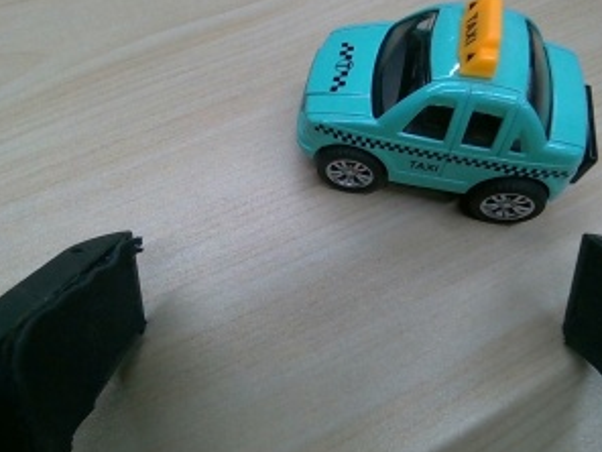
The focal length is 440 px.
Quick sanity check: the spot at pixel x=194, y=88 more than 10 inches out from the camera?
no
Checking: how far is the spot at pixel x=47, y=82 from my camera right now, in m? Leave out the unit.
0.133
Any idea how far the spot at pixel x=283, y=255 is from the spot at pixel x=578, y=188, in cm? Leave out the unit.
7.9
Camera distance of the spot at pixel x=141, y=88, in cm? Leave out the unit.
13.1
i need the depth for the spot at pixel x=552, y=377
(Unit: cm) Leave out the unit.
9.3
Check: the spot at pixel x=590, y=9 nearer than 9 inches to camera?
yes
